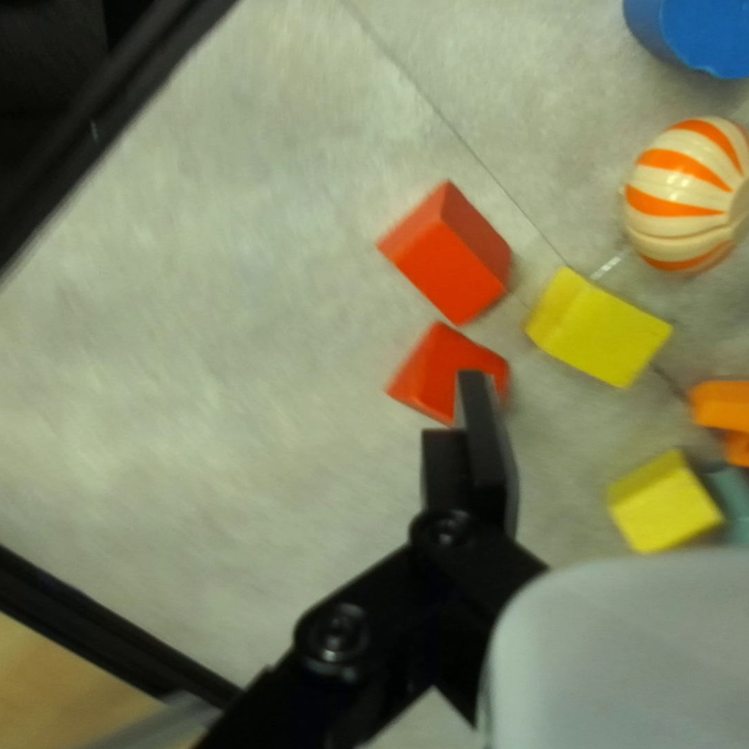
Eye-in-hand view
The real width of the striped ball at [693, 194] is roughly 1.7 inches.
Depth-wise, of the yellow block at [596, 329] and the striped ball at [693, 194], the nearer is the striped ball.
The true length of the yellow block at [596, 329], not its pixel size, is 2.0 inches.
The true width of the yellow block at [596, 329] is 1.3 inches.
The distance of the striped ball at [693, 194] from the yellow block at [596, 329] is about 2.4 inches.
